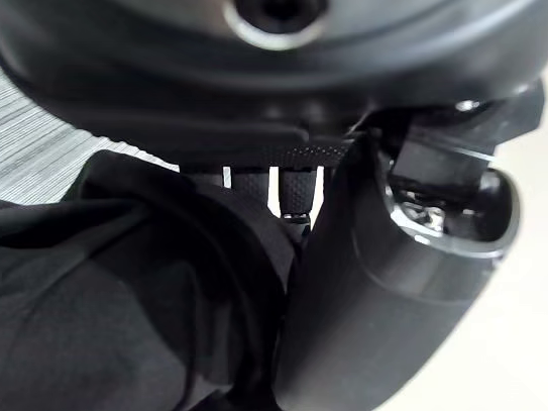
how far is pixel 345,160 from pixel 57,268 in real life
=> 3.1 in
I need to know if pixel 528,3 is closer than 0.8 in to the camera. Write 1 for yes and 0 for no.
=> 0
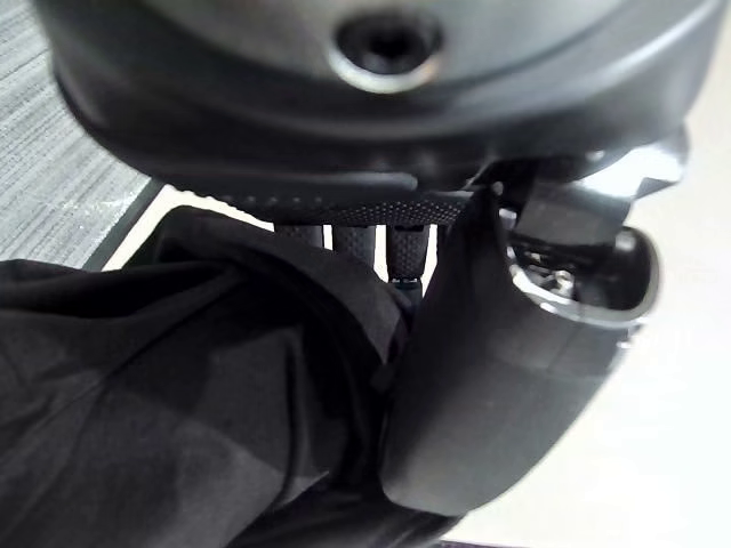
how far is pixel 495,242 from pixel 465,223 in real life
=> 0.4 in
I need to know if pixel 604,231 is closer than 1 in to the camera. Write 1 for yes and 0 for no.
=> 0
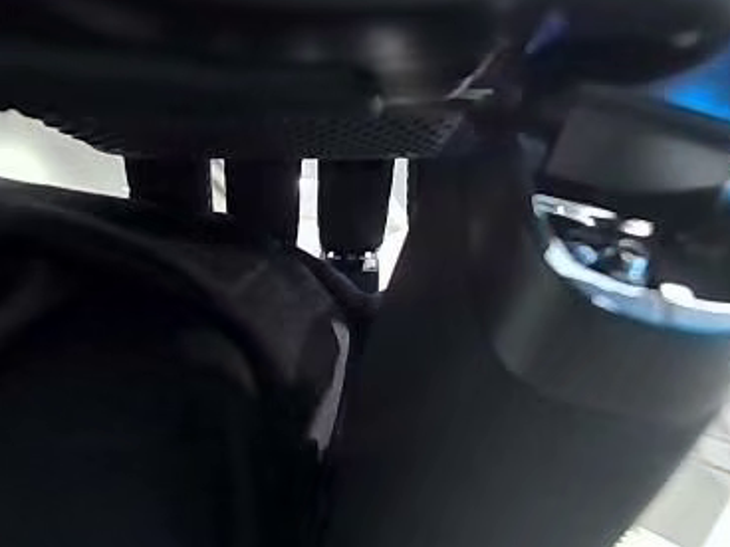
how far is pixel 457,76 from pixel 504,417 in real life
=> 1.4 in
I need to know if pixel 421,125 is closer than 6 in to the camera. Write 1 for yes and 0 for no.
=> 1
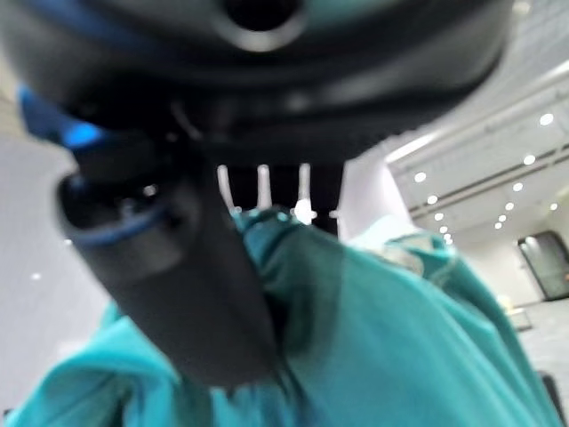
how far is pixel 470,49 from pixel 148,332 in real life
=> 3.7 in
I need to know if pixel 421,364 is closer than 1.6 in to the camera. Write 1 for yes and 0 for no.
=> 0
